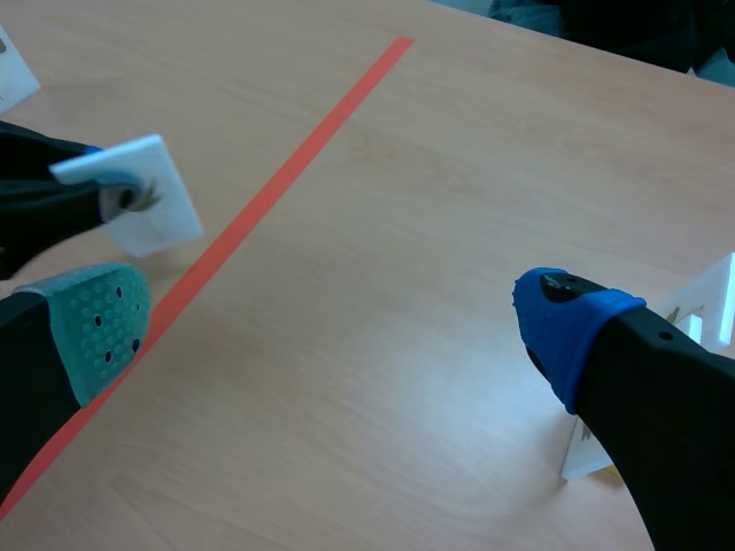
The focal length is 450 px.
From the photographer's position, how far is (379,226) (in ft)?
1.266

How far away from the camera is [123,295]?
0.106m

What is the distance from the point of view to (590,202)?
0.408 metres

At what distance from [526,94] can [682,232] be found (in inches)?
8.47

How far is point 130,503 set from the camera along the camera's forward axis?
0.864ft

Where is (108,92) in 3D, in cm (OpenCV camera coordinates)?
(-28.0, -19.1, 46.7)

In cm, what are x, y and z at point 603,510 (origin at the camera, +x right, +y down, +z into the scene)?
(14.0, 14.5, 27.2)

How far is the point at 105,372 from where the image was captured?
10.2 cm

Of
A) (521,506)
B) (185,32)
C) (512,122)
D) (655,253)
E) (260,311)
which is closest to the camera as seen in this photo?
(521,506)

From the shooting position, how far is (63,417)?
92 mm

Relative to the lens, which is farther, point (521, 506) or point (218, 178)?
point (218, 178)

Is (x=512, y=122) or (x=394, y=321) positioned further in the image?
(x=512, y=122)

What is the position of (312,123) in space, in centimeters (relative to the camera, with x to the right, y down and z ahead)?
(-6.3, -15.2, 45.5)

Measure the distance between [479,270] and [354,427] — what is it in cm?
15.9

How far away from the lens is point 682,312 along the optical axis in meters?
0.266

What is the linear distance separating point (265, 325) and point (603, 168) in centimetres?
34.9

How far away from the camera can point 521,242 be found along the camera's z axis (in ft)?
1.250

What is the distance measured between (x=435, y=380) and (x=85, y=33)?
56.6 centimetres

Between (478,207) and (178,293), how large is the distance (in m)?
0.260

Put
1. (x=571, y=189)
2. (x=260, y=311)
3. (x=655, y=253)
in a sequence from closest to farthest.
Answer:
(x=260, y=311), (x=655, y=253), (x=571, y=189)

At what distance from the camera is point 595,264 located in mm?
371

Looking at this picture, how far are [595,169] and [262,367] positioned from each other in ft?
1.170
